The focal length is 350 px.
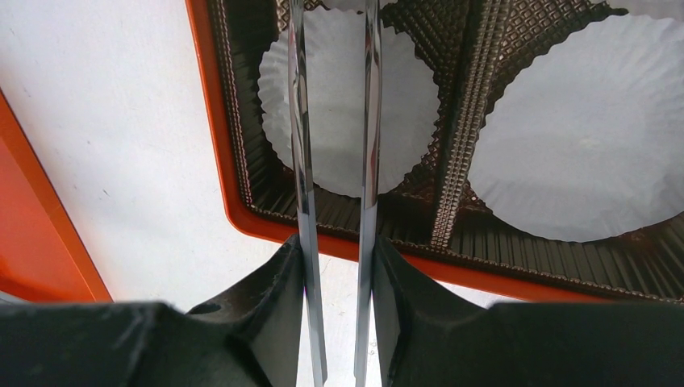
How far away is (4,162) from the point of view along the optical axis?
0.312 meters

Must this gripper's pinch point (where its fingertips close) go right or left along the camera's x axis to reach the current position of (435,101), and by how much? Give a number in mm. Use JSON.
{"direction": "right", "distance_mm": 42}

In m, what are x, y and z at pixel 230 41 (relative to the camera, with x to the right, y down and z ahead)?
(-0.045, -0.062, 0.138)

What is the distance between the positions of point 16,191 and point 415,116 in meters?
0.391

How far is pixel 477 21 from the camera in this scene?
0.115 metres

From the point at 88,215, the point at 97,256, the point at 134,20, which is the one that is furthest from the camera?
the point at 97,256

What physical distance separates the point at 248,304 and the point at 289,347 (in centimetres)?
2.6

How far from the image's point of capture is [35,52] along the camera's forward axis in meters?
0.234

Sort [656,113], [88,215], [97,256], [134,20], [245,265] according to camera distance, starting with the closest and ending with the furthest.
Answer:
[656,113] < [134,20] < [245,265] < [88,215] < [97,256]

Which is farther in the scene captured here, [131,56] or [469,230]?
[131,56]

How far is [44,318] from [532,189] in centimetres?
18.8

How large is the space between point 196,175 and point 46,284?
0.345m

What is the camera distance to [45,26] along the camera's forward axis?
0.220m

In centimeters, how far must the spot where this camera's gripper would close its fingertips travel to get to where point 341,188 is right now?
5.6

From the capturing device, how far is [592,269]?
0.158m

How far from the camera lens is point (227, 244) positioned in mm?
286

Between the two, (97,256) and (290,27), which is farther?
(97,256)

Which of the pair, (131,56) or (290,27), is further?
(131,56)

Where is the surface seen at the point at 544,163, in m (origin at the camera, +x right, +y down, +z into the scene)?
(0.098, -0.016, 0.168)

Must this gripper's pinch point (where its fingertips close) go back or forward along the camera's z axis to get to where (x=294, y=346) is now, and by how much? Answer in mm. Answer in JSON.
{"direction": "back", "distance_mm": 46}

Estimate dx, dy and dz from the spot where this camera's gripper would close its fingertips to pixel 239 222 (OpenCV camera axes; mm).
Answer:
(-52, -5, 31)

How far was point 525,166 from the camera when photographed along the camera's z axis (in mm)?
170

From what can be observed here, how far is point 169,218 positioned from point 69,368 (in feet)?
0.941

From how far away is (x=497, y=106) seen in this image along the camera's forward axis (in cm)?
15.6

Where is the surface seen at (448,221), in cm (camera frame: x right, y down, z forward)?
(4.8, 1.1, 15.6)

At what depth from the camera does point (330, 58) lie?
0.547 ft

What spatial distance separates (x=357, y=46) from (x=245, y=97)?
57 millimetres
